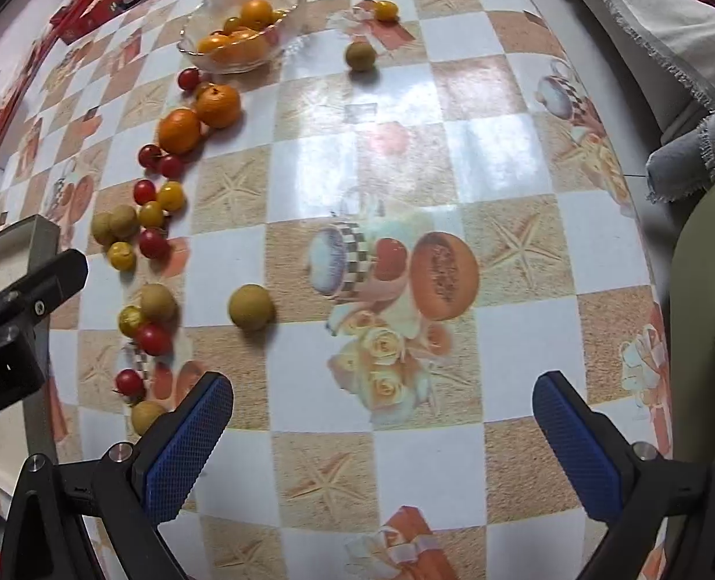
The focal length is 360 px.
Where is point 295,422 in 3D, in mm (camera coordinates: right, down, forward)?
(-37, 79, 200)

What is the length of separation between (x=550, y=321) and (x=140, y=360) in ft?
0.903

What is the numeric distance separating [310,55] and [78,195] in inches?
10.60

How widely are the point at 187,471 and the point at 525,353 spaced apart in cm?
17.6

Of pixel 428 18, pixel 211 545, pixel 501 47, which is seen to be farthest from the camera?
pixel 428 18

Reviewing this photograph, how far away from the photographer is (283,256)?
0.732ft

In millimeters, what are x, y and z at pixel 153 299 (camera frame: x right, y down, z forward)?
(-135, 7, 209)

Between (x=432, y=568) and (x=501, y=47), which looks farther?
(x=501, y=47)

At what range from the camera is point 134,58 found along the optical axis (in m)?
0.317

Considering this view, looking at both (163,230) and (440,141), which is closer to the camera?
(440,141)

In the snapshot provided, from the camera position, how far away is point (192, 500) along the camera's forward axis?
198 mm

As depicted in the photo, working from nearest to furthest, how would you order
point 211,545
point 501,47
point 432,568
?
point 432,568 → point 211,545 → point 501,47

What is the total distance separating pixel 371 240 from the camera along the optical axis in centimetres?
21.7

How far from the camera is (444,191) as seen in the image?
21.5 centimetres

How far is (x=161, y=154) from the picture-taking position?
0.830 ft

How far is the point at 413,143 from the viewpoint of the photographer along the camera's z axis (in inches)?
8.93

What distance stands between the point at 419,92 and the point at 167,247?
22.2 cm

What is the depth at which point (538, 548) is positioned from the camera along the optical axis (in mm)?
155

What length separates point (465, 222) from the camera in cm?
20.8

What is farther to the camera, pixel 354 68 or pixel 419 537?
pixel 354 68

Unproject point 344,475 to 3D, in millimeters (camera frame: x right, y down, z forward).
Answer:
(-9, 109, 189)

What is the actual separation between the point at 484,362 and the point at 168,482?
0.552 ft

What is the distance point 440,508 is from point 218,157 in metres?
0.287
